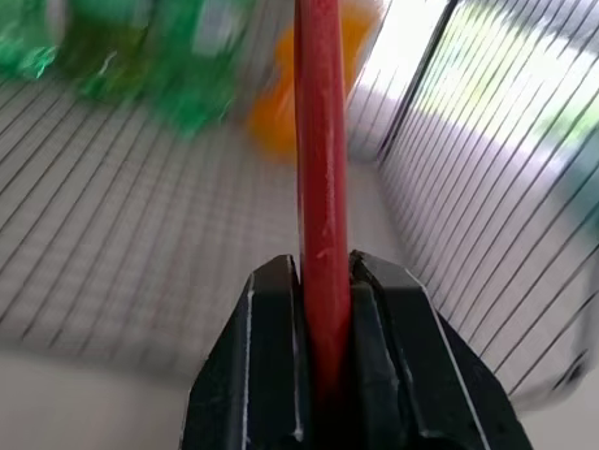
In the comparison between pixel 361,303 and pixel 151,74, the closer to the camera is pixel 361,303.
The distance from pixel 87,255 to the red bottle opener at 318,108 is 214 mm.
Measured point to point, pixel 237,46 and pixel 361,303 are 302 mm apart.
